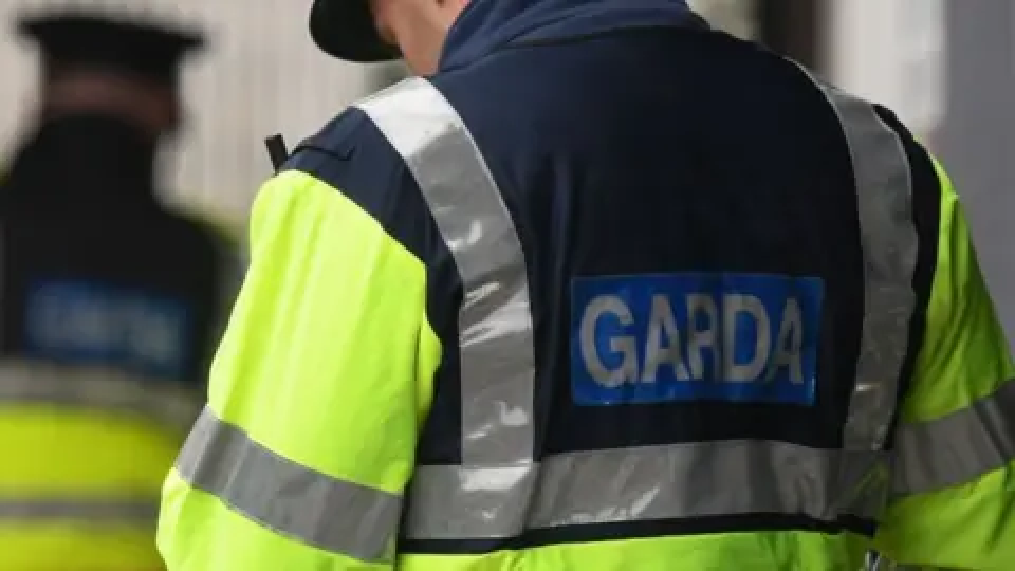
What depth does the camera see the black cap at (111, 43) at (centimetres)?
~289.2 centimetres
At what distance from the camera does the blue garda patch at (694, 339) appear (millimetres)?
~2380 millimetres
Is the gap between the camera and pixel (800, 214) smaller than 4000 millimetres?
Yes
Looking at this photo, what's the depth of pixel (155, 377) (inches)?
~112.1 inches
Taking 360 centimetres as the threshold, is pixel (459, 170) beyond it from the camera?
No
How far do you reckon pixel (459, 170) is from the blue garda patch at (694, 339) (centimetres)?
~31.6 centimetres
